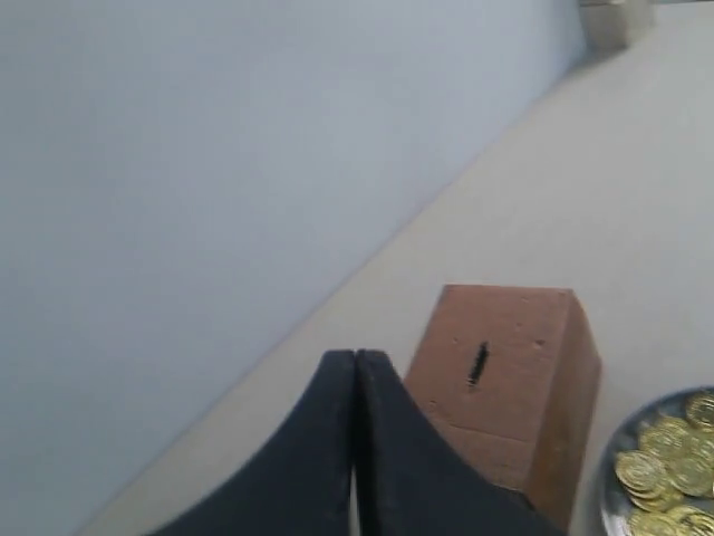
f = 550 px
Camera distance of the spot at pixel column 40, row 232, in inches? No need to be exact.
23in
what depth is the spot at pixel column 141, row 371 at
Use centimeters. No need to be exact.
72cm
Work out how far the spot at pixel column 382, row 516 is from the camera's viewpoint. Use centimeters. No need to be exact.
6cm
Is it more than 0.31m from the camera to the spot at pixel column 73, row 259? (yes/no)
Yes
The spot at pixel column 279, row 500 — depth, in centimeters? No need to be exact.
6cm
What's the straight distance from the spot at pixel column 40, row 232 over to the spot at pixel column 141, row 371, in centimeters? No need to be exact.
22cm
